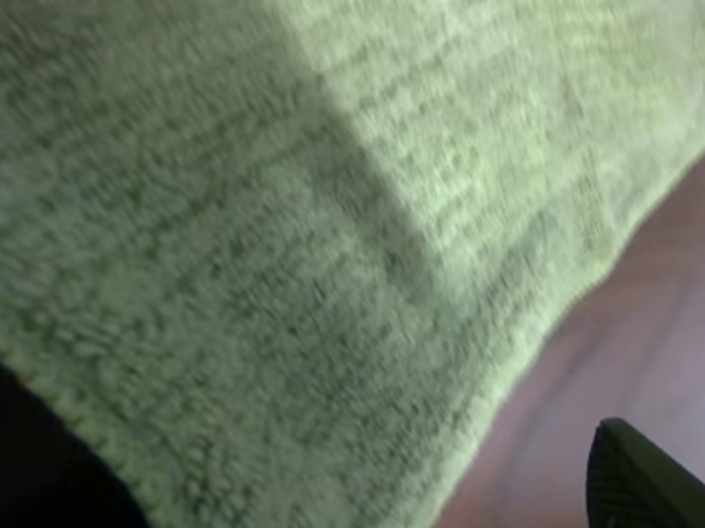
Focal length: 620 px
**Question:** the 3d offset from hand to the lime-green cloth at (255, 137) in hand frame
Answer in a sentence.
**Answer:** Head 2.5 centimetres to the left, 4.3 centimetres up and 2.2 centimetres forward.

